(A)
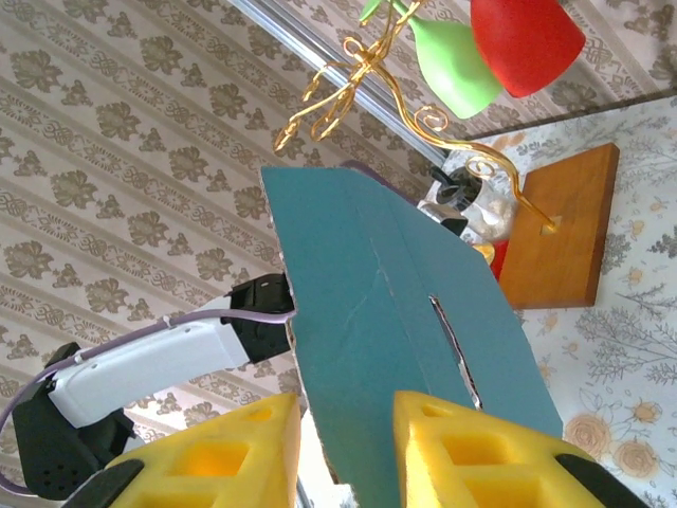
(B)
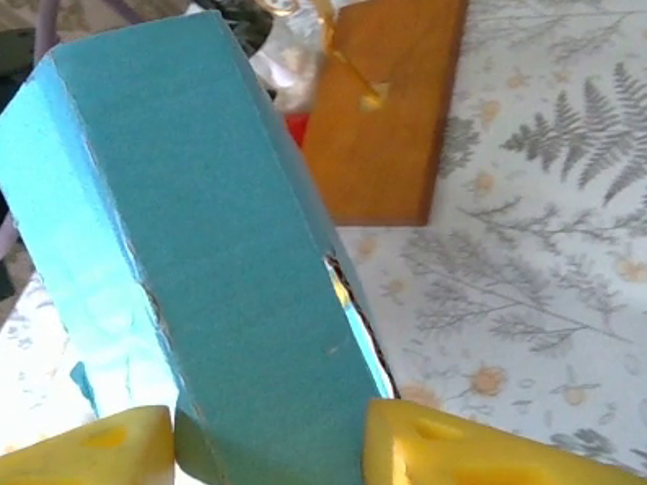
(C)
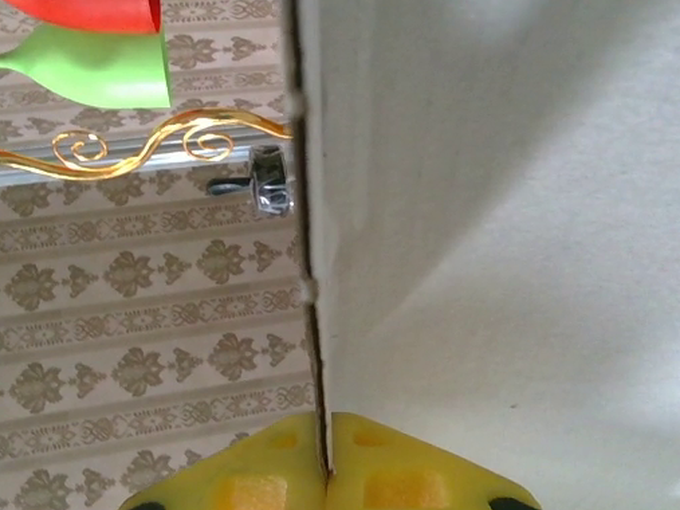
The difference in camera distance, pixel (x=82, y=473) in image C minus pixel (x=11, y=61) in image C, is 32.2 cm.
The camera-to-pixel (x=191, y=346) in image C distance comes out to 75.4 cm.
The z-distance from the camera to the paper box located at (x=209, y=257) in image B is 9.1 cm.
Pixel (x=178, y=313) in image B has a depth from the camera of 8.9 cm.
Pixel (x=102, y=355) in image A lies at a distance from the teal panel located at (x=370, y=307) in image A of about 37.3 cm.
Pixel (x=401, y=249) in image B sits 46.2 cm from the camera.
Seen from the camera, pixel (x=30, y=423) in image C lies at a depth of 69.7 cm.
